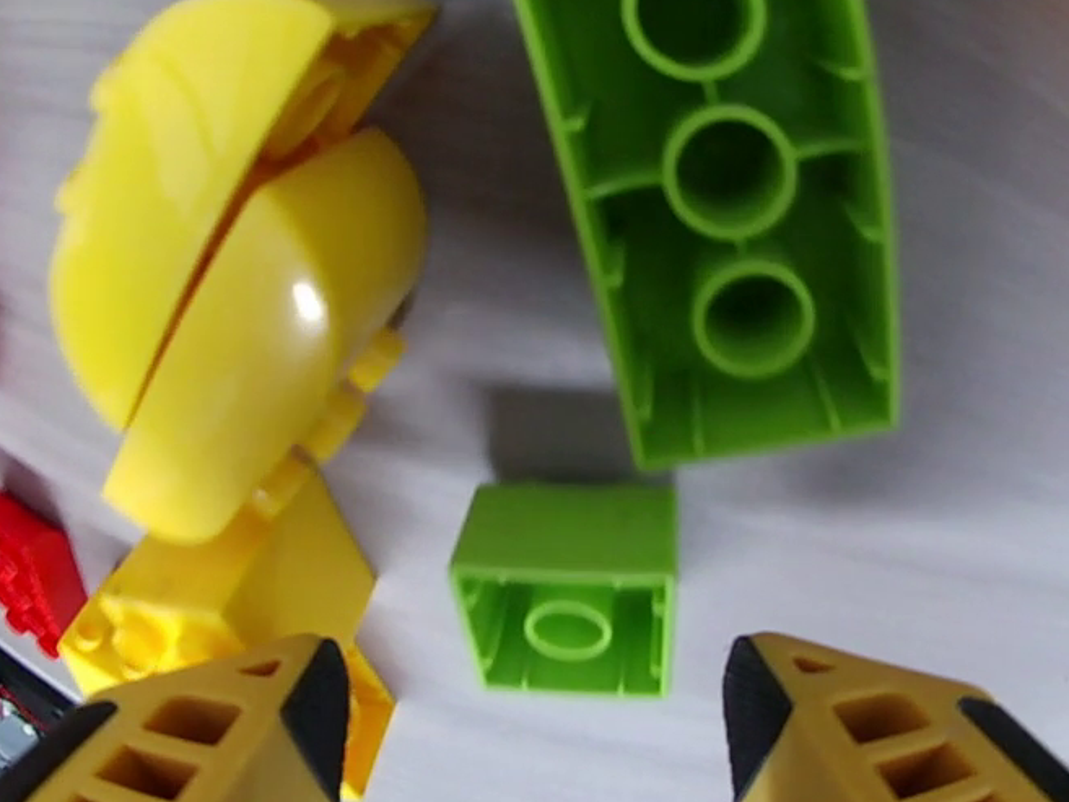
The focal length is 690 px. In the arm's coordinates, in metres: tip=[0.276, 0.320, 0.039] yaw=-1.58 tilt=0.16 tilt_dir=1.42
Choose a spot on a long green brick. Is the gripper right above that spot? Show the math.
Long green brick: pixel (713, 158)
Where the gripper would land: (570, 641)
Offset right in the picture ≈ 0.015 m
Offset up in the picture ≈ 0.068 m
Picture right, in the arm's axes = (cos(yaw), sin(yaw)) = (cos(-1.58), sin(-1.58)) = (-0.009, -1.000)
Picture up, in the arm's axes = (-sin(yaw), cos(yaw)) = (1.000, -0.009)
Move = offset right × picture right + offset up × picture up = 0.015 × (-0.009, -1.000) + 0.068 × (1.000, -0.009) = (0.068, -0.016) m
New position = tip + move = (0.276, 0.320) + (0.068, -0.016) = (0.344, 0.304) m
Length of the move = √(0.068² + (-0.016)²) = 0.070 m
Lined up (within 0.02 m)? 0.070 ≥ 0.02, so no
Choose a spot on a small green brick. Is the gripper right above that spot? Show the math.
Small green brick: pixel (565, 588)
Where the gripper would land: (570, 641)
Offset right in the picture ≈ -0.001 m
Offset up in the picture ≈ 0.009 m
Picture right, in the arm's axes = (cos(yaw), sin(yaw)) = (cos(-1.58), sin(-1.58)) = (-0.009, -1.000)
Picture up, in the arm's axes = (-sin(yaw), cos(yaw)) = (1.000, -0.009)
Move = offset right × picture right + offset up × picture up = -0.001 × (-0.009, -1.000) + 0.009 × (1.000, -0.009) = (0.009, 0.001) m
New position = tip + move = (0.276, 0.320) + (0.009, 0.001) = (0.285, 0.321) m
Length of the move = √(0.009² + 0.001²) = 0.009 m
Lined up (within 0.02 m)? 0.009 < 0.02, so yes
